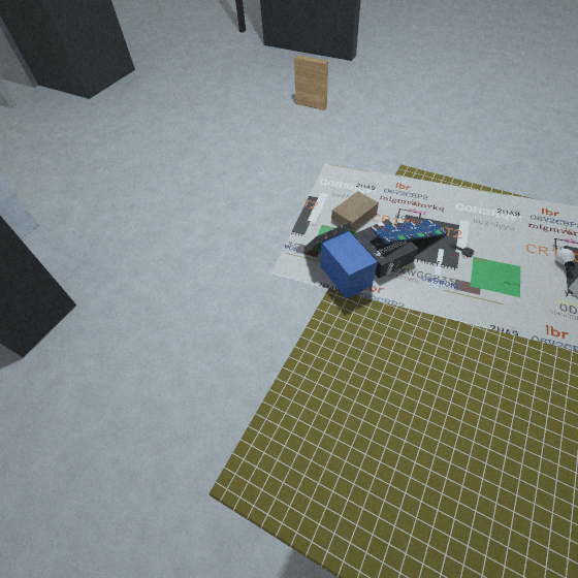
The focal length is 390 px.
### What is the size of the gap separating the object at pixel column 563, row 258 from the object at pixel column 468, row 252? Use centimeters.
14.0 cm

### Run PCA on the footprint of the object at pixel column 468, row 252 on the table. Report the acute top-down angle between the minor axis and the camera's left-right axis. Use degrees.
48°

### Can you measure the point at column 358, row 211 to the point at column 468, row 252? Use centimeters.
22.3 cm

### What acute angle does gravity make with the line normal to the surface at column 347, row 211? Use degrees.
1°

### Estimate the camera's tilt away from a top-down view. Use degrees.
37°

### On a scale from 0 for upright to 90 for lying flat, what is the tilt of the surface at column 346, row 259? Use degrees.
90°

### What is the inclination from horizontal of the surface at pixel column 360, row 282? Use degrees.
90°

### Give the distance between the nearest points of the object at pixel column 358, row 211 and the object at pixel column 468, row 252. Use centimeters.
16.0 cm

